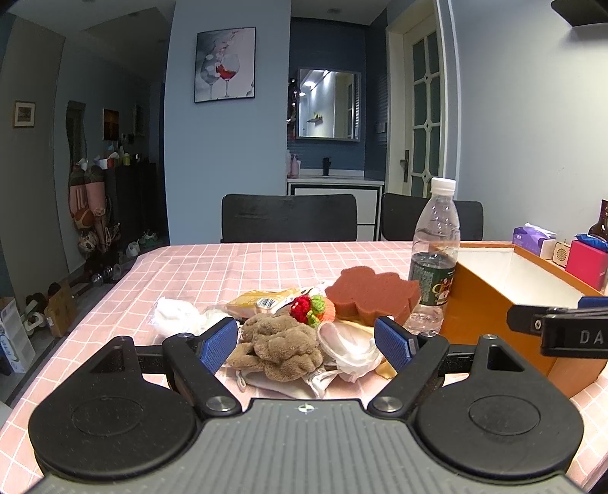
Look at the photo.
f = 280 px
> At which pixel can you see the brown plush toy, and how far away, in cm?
(279,344), 28.1 cm
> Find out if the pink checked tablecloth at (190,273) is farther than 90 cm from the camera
No.
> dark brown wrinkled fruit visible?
No.
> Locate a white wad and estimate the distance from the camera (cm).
(175,315), 33.2 cm
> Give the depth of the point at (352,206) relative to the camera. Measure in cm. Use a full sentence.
By my estimate, the point at (352,206) is 89.6 cm from the camera.
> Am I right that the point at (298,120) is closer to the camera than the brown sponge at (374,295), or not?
No.
